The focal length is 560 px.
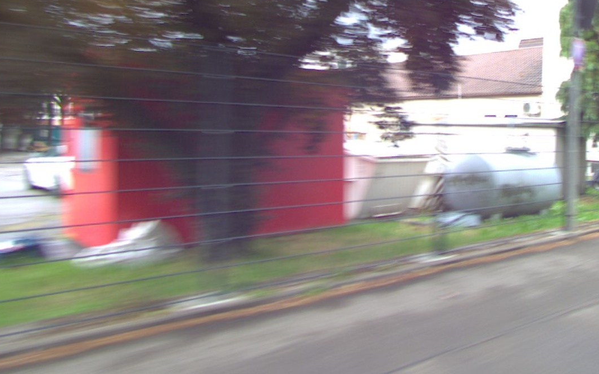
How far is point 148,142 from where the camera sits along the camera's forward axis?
6.09 metres

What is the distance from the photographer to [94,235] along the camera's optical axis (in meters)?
8.37

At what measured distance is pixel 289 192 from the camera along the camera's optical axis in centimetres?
925

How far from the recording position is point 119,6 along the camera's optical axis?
6268mm

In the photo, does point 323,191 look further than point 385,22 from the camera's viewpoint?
Yes

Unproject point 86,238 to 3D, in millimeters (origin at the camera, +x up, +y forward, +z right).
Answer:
(-702, 8714, -3059)

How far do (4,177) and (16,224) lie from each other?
1114 cm

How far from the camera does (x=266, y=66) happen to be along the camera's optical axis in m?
6.97

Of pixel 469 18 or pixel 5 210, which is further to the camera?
pixel 5 210

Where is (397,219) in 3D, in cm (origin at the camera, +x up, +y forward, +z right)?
(-57, 1009, 179)

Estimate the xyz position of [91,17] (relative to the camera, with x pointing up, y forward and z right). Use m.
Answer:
(1.95, 6.84, -2.45)

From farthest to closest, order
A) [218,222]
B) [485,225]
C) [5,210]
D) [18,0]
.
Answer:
1. [5,210]
2. [485,225]
3. [218,222]
4. [18,0]

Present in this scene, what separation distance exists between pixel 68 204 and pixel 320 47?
5.01 m

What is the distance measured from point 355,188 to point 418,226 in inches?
94.6

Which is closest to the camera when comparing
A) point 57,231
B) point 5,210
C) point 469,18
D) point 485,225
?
point 469,18

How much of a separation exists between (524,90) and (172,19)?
22595 mm

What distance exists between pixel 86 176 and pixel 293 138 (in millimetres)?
3129

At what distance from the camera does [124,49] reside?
22.8ft

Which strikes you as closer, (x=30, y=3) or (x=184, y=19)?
(x=30, y=3)

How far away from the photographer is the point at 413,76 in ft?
27.9

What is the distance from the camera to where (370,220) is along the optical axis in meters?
9.87

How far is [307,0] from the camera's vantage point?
5390mm

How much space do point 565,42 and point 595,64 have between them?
0.83 metres
